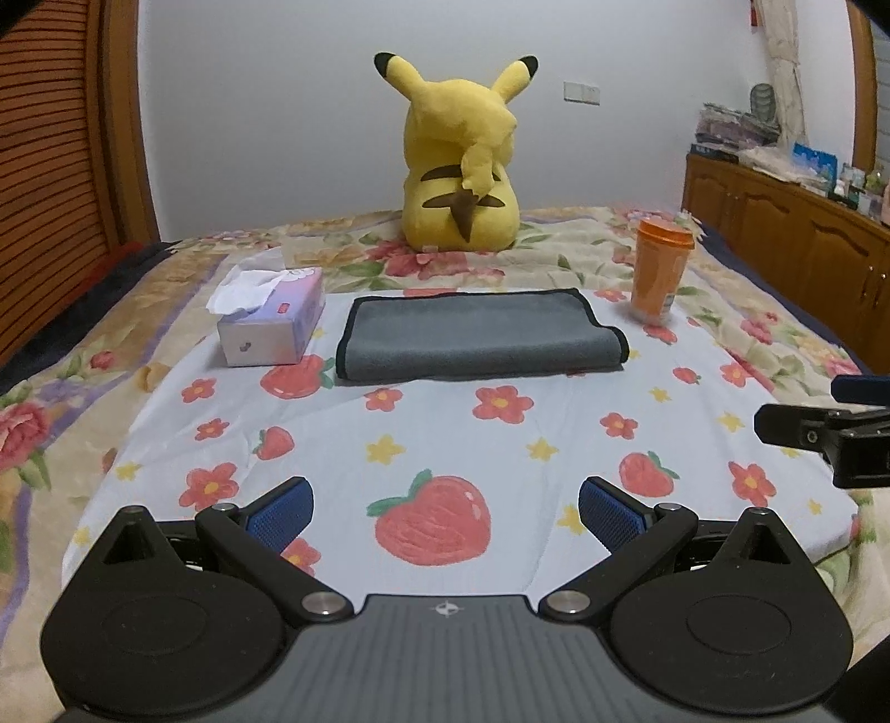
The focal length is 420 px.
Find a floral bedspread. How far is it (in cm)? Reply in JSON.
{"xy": [570, 252], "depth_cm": 77.9}
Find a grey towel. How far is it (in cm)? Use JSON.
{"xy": [523, 332], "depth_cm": 44.8}
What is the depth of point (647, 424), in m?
0.348
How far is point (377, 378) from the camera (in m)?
0.392
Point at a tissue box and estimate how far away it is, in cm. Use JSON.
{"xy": [270, 335], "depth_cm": 40.2}
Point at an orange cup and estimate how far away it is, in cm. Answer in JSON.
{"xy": [666, 244], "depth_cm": 44.0}
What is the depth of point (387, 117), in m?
1.423
